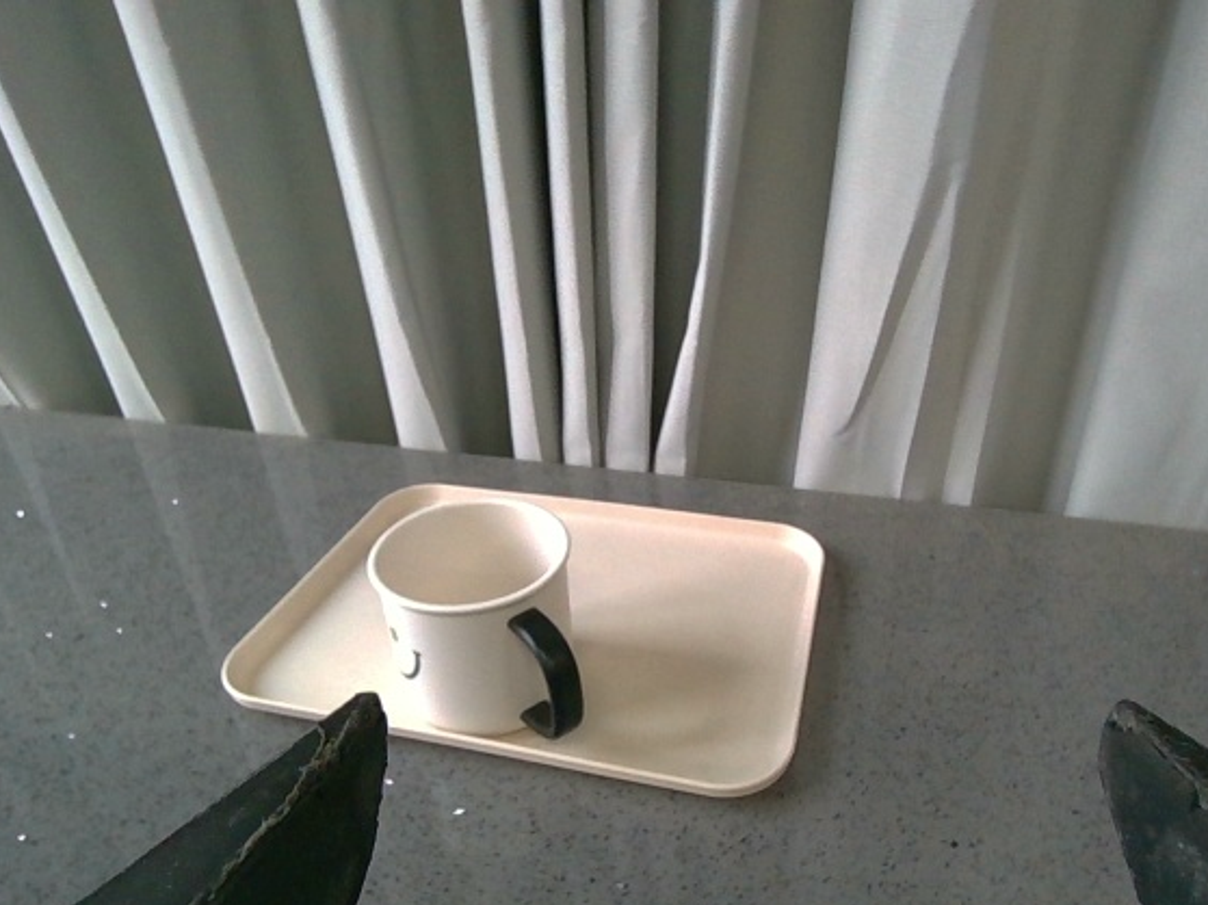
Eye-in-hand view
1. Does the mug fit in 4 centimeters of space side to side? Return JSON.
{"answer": false}
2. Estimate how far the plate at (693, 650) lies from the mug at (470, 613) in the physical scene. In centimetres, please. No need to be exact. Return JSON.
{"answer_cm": 17}
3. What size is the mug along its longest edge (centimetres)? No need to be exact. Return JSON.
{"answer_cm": 12}
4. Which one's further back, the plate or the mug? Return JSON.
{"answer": "plate"}
